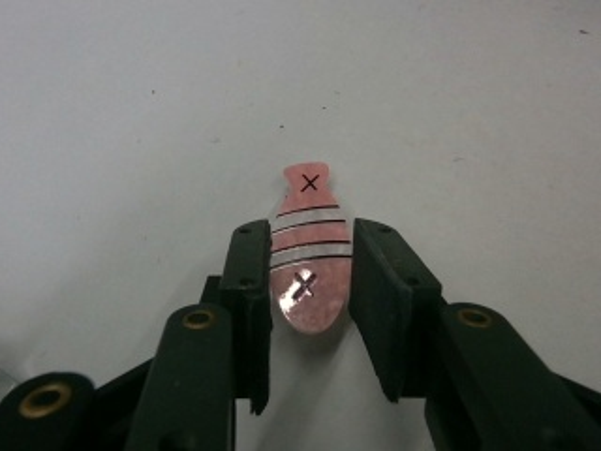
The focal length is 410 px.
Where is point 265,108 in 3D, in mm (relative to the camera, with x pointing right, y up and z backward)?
(-14, 46, -158)

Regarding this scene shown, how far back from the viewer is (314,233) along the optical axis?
0.336ft

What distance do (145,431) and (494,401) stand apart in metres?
0.043

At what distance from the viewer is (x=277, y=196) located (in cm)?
13.6

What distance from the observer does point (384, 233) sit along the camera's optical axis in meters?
0.090

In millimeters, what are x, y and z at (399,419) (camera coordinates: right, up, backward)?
(24, -48, -103)

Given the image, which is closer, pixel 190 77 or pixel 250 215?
pixel 250 215

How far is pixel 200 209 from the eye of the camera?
136 millimetres

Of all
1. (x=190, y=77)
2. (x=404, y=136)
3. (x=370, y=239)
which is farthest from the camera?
(x=190, y=77)

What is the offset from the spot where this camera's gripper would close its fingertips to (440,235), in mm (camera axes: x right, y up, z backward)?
(39, 4, -14)

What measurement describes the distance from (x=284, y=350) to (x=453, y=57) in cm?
13.5

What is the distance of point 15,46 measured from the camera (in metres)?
0.185

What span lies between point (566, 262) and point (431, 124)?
0.204 feet

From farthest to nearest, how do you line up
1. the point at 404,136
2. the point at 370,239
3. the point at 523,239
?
the point at 404,136
the point at 523,239
the point at 370,239

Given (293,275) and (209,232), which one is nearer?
(293,275)

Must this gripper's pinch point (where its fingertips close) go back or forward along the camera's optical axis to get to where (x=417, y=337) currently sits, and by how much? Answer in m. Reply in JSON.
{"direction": "back", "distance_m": 0.042}

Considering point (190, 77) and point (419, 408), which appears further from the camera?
point (190, 77)

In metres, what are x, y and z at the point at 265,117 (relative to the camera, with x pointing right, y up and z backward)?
(-0.013, 0.041, -0.155)

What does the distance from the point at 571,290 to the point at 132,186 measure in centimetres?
14.1

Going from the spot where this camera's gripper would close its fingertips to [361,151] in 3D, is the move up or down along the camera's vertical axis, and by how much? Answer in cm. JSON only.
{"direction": "up", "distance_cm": 3.4}

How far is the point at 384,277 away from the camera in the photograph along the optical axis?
3.05 inches

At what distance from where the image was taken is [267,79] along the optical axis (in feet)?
0.543

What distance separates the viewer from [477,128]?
0.148 meters

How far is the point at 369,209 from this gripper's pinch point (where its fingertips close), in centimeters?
3.0

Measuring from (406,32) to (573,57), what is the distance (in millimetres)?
65

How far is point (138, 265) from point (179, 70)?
0.299ft

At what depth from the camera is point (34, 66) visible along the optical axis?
17.7 cm
